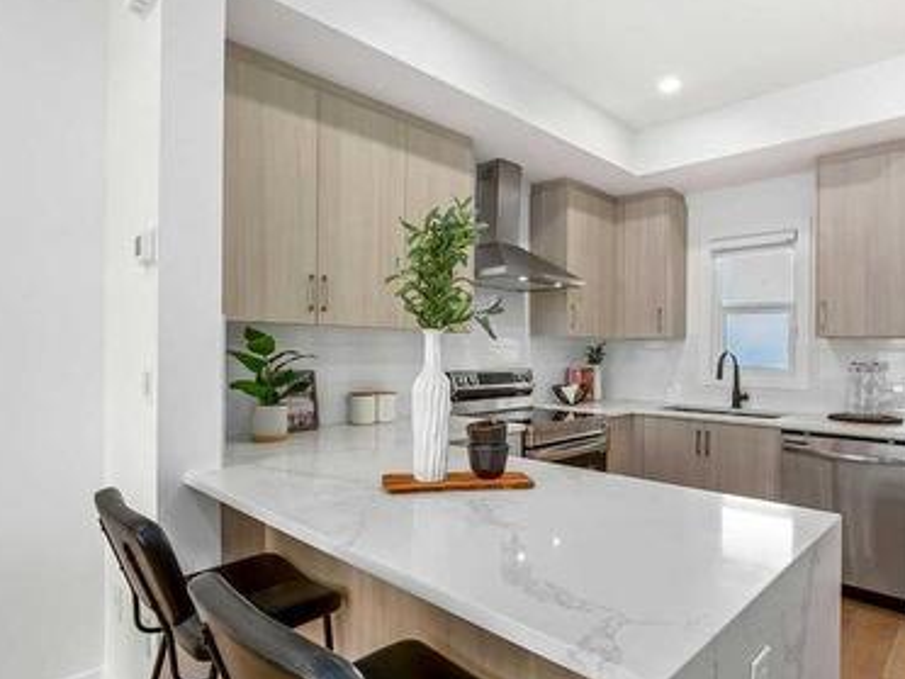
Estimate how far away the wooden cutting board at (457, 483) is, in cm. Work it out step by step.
Edge pixels: (380, 483), (534, 481)
True size ≈ 40.1 cm
Apparent size = √((534 - 380)² + (483 - 481)²) = 154 px
Focal length ≈ 560 px
Distance from the camera = focal length × true size / apparent size = 560 × 40.1 / 154 = 145.8 cm
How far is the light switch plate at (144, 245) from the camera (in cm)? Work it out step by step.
Edge pixels: (144, 230), (144, 266)
True size ≈ 10.5 cm
Apparent size = 266 - 230 = 36 px
Distance from the camera = focal length × true size / apparent size = 560 × 10.5 / 36 = 163.3 cm
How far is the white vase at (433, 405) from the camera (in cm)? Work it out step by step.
Edge pixels: (431, 329), (430, 482)
True size ≈ 39.8 cm
Apparent size = √((431 - 430)² + (482 - 329)²) = 153 px
Distance from the camera = focal length × true size / apparent size = 560 × 39.8 / 153 = 145.7 cm
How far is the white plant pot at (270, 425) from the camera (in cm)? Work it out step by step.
Edge pixels: (269, 404), (269, 442)
True size ≈ 14.6 cm
Apparent size = 442 - 404 = 38 px
Distance from the camera = focal length × true size / apparent size = 560 × 14.6 / 38 = 215.2 cm
